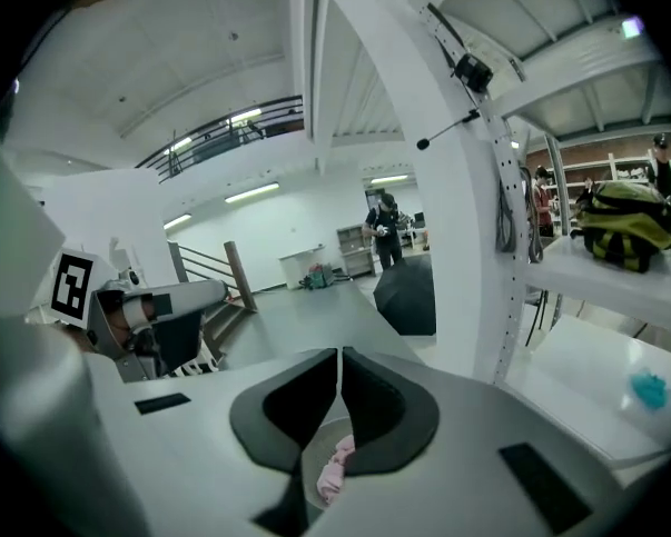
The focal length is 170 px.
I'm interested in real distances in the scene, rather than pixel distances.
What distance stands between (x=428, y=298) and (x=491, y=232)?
131.7 centimetres

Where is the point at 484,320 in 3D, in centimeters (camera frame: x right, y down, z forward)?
(42.4, 15.1, 37.2)

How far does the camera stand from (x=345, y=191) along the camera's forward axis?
146.84 inches

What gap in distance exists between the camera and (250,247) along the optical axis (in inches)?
143.39

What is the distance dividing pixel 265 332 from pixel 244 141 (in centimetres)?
320.0

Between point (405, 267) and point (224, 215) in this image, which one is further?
point (224, 215)

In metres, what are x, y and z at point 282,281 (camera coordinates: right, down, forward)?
(-1.259, 0.316, 3.864)

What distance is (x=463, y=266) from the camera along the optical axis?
40.1cm

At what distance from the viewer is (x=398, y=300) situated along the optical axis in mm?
1662

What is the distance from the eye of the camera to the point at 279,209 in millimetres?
3605

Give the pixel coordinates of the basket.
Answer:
(308, 484)

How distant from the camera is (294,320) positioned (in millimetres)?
2115

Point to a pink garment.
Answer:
(337, 470)

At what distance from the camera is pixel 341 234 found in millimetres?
3839

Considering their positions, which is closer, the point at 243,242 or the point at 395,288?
the point at 395,288

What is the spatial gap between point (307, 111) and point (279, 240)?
2604 mm

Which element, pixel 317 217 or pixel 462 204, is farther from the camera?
pixel 317 217

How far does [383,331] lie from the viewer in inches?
56.55

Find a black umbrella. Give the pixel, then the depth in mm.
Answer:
(406, 297), 1607 mm

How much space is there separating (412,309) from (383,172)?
416.2cm
